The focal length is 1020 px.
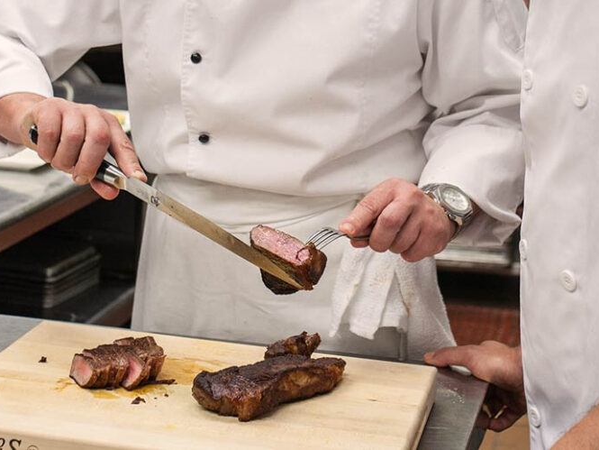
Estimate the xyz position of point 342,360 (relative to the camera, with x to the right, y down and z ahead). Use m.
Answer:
(0.06, 0.20, 1.52)

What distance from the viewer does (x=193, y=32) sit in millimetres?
1810

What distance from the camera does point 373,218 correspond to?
1.53 metres

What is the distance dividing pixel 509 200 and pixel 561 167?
406mm

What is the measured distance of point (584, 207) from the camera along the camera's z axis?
1.37 m

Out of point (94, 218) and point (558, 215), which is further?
point (94, 218)

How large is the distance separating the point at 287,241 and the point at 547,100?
432 mm

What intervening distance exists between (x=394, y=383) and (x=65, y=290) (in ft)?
6.33

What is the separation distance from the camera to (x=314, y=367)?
4.70ft

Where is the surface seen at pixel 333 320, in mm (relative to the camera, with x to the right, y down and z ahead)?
(60, 167, 1783)

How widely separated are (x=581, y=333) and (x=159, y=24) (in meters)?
0.92

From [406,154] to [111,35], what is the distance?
0.61 meters

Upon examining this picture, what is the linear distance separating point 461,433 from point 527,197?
14.1 inches

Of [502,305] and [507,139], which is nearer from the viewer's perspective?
[507,139]

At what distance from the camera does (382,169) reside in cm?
184

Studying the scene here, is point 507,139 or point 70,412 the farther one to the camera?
point 507,139

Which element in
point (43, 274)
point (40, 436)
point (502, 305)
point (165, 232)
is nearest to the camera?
point (40, 436)

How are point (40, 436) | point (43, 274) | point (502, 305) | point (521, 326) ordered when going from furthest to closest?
point (502, 305) → point (43, 274) → point (521, 326) → point (40, 436)

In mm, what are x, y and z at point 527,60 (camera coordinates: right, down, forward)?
(333, -240, 1486)

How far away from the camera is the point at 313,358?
60.2 inches

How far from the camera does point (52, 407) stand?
4.51ft

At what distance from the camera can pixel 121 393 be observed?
143cm

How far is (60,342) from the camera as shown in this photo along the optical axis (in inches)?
63.0
